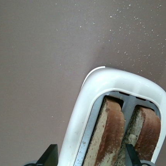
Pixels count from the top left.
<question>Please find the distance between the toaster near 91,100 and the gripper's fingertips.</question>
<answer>Estimated at 5.6 cm.</answer>
